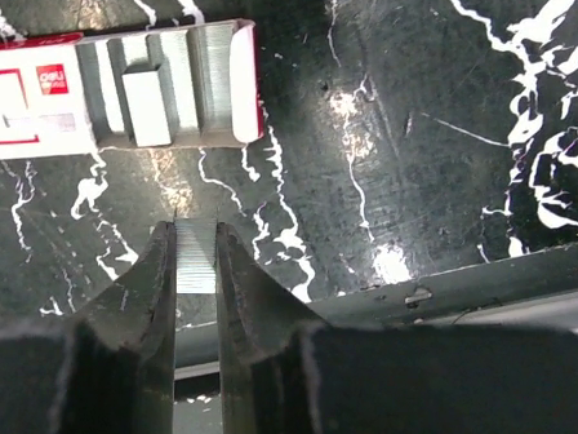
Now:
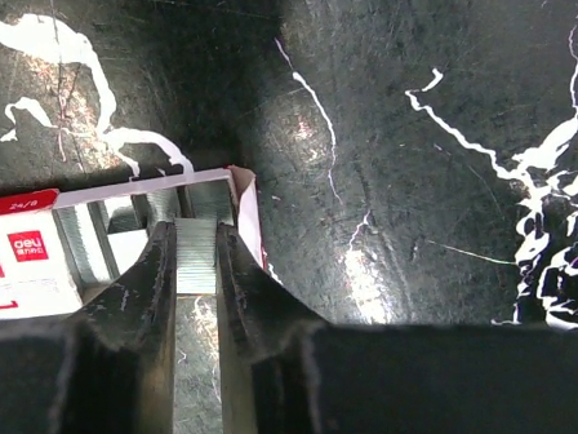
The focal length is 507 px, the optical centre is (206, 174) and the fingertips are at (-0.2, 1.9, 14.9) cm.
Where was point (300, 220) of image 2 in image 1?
[300, 81]
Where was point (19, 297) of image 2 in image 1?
[41, 132]
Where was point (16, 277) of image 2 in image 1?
[39, 109]
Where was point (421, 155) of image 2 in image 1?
[417, 20]
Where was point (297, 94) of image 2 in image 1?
out of view
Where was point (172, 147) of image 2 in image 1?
out of view
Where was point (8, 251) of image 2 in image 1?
[34, 83]
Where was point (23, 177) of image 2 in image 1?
[54, 20]
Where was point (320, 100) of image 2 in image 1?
out of view
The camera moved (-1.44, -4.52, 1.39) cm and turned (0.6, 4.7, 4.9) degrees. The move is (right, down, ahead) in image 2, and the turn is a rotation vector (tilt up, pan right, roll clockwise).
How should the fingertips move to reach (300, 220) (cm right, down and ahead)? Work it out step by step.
Match in image 1: (300, 81)
Lens distortion: small
Corrected for the turn = (300, 81) rotated by (-0.6, -4.7, -4.9) degrees = (250, 82)
Disparity in y = 82 - 220 = -138 px
Pixels from centre = 82 - 174 = -92 px
Depth = (focal length × move down - pixels from centre × move ahead) / disparity = (507 × (-4.52) - (-92) × 1.39) / (-138) = (-2291.64 - (-127.88)) / (-138) = -2163.76 / (-138) = 15.7 cm
Right of the camera = (x - centre x) × depth / focal length = (300 - 206) × 15.7 / 507 = 2.9 cm
Down from the camera = (y - centre y) × depth / focal length = (220 - 174) × 15.7 / 507 = 1.4 cm
From the fingertips = (right, down, depth) - fingertips = (2.9, 1.4, 15.7) - (-0.2, 1.9, 14.9) = (3.1, -0.5, 0.8) cm
Between the fingers? maybe
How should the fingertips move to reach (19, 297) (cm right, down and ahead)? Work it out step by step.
Match in image 1: (41, 132)
Lens distortion: small
Corrected for the turn = (41, 132) rotated by (-0.6, -4.7, -4.9) degrees = (-9, 153)
Disparity in y = 153 - 297 = -144 px
Pixels from centre = 153 - 174 = -21 px
Depth = (focal length × move down - pixels from centre × move ahead) / disparity = (507 × (-4.52) - (-21) × 1.39) / (-144) = (-2291.64 - (-29.19)) / (-144) = -2262.45 / (-144) = 15.7 cm
Right of the camera = (x - centre x) × depth / focal length = (19 - 206) × 15.7 / 507 = -5.8 cm
Down from the camera = (y - centre y) × depth / focal length = (297 - 174) × 15.7 / 507 = 3.8 cm
From the fingertips = (right, down, depth) - fingertips = (-5.8, 3.8, 15.7) - (-0.2, 1.9, 14.9) = (-5.6, 1.9, 0.8) cm
Between the fingers? no
